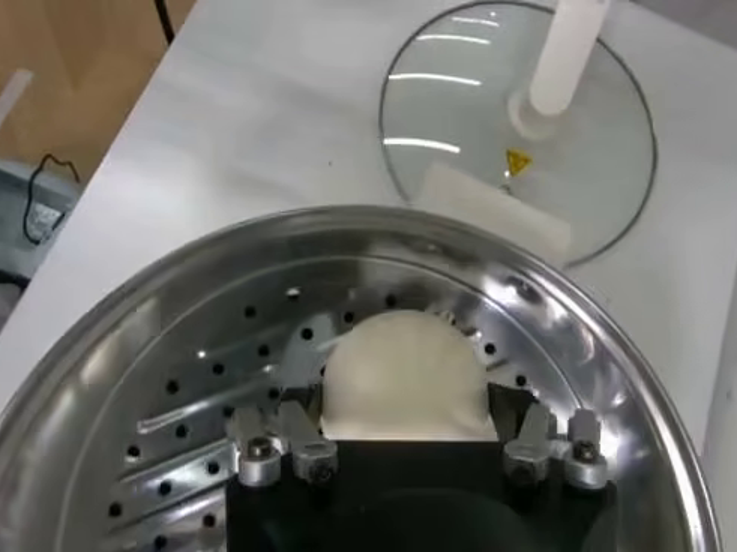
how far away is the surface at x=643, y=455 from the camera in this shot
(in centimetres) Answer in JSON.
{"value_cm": 20.9}
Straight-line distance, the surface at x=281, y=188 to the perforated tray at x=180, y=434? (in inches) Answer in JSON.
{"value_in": 10.0}
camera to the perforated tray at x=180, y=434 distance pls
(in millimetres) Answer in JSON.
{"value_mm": 253}
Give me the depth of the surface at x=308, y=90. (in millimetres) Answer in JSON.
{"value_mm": 474}
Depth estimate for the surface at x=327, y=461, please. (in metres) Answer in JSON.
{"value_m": 0.145}
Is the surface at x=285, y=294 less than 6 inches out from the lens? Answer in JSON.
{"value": false}
